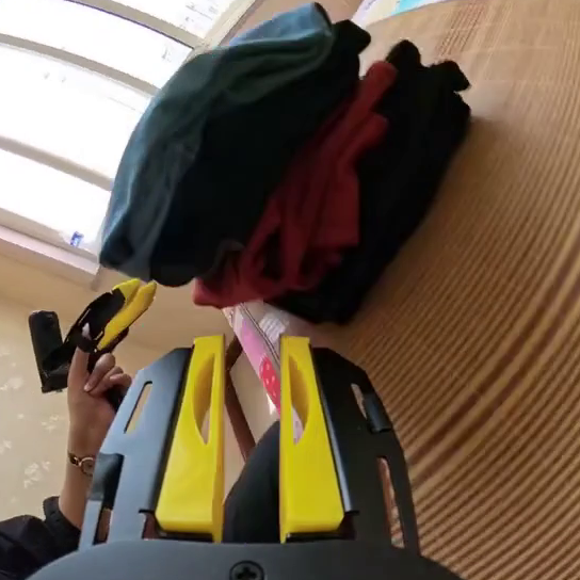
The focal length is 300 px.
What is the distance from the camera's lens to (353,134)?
27.1 centimetres

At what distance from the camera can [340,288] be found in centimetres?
33.0

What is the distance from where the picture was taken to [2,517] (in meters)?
0.389

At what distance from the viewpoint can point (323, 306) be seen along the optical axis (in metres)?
0.344

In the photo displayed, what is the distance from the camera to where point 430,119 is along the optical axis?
289 mm

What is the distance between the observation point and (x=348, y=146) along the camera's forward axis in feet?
0.892

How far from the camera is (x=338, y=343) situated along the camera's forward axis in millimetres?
342
